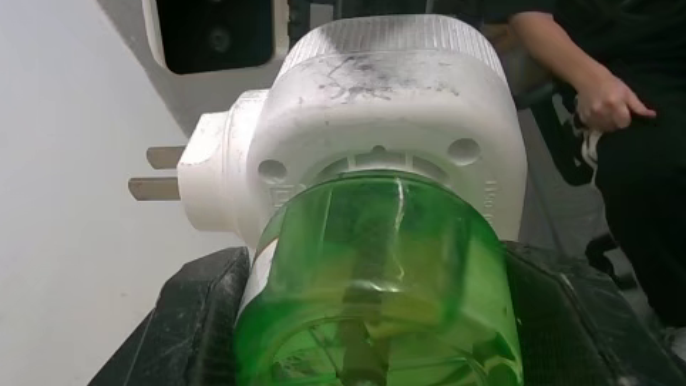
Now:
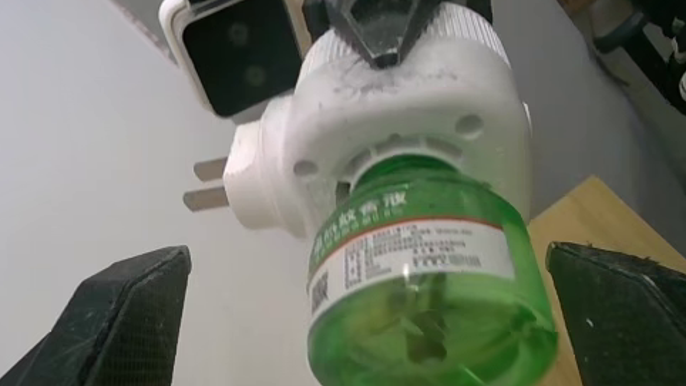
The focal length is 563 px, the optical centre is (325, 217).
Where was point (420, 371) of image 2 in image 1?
moved
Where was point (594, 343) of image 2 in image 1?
on the gripper
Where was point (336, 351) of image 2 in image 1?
moved
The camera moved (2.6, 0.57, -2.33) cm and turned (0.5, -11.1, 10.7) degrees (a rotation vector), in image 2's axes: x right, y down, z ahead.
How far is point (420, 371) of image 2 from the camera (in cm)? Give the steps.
In image 1: it moved, so can't triangulate
Estimated depth ≈ 9.3 cm
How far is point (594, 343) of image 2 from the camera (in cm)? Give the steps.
In image 1: it moves with the camera, so can't triangulate
Estimated depth ≈ 8.8 cm
